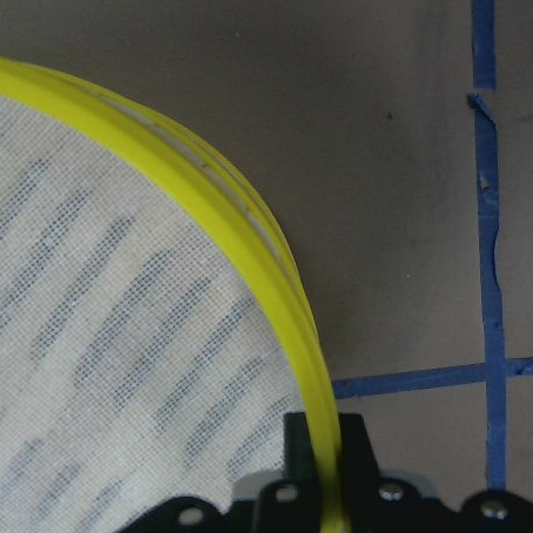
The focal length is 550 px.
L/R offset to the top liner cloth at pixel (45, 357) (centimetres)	left: 8
